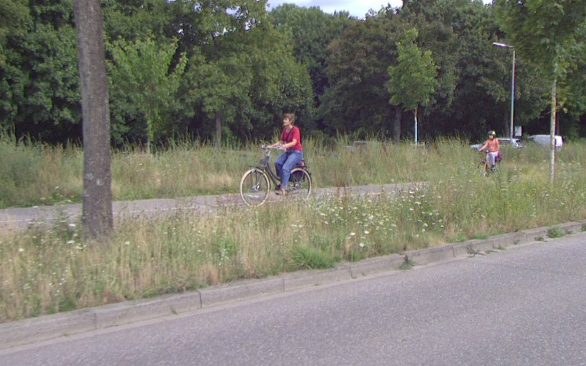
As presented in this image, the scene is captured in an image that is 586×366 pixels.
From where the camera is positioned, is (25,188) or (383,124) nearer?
(25,188)

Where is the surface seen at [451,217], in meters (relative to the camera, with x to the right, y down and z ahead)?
(2.42, 0.49, 9.45)

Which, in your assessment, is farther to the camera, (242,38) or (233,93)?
(242,38)

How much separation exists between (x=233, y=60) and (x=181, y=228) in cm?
2279

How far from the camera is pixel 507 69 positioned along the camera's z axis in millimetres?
47456

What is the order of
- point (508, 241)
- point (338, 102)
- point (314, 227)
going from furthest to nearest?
1. point (338, 102)
2. point (508, 241)
3. point (314, 227)

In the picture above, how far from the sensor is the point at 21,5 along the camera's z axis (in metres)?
22.6

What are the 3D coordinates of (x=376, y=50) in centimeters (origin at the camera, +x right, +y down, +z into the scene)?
(545, -843, 3978)

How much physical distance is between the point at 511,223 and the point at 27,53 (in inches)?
863

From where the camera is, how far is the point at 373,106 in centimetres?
4847

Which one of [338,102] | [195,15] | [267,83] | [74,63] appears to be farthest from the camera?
[338,102]

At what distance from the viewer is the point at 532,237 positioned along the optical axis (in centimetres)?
963

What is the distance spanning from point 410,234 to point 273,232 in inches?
76.1

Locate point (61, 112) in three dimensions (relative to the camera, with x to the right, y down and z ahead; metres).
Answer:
(-9.80, -2.89, 25.39)

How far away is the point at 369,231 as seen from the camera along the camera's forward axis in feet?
26.4

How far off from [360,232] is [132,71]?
1111cm

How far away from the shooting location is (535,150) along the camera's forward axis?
25.5 metres

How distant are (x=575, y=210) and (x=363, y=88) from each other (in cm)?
3195

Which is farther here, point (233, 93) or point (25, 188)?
point (233, 93)

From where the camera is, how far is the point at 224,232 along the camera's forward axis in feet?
23.7

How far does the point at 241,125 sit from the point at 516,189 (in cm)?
3279

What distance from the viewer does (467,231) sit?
913 cm

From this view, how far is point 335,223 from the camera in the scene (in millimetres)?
8464
